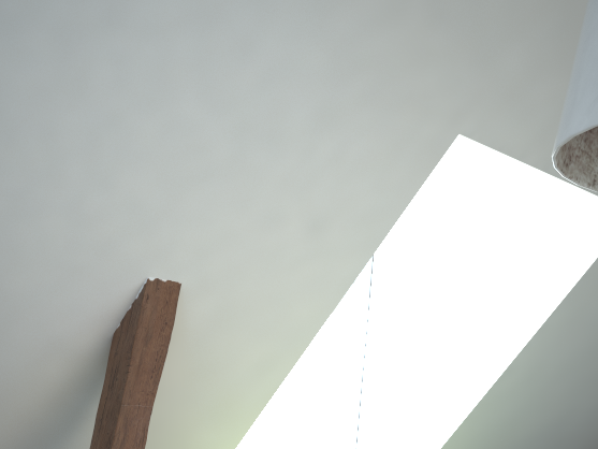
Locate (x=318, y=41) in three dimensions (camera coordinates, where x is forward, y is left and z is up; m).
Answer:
(3.21, -0.06, 0.61)

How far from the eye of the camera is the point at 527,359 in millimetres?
5136

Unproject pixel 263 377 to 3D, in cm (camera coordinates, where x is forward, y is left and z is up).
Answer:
(414, 16, -67)

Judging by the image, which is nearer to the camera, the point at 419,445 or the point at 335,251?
the point at 335,251

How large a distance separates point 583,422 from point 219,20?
4049 mm

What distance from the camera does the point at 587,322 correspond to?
521 cm

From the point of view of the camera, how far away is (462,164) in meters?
4.23

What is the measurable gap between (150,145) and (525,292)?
2680 millimetres

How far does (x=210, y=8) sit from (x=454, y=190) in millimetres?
2082

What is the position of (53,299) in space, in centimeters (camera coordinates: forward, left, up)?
(332, 86, -26)

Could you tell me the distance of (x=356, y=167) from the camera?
12.0 ft

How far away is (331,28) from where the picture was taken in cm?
320

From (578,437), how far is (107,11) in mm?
4470

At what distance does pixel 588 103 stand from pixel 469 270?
3788 millimetres

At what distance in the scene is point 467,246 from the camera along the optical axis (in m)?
5.45

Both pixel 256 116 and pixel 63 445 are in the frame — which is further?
pixel 63 445

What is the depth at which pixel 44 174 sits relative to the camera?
9.84 feet

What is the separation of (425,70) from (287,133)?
0.57 meters

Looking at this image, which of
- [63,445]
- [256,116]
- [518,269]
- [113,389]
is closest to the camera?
[256,116]

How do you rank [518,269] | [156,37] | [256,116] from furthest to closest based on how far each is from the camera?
[518,269], [256,116], [156,37]

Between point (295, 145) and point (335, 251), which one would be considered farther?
point (335, 251)

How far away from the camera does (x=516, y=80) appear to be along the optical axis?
3.78 m

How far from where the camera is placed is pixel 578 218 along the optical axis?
4978 mm
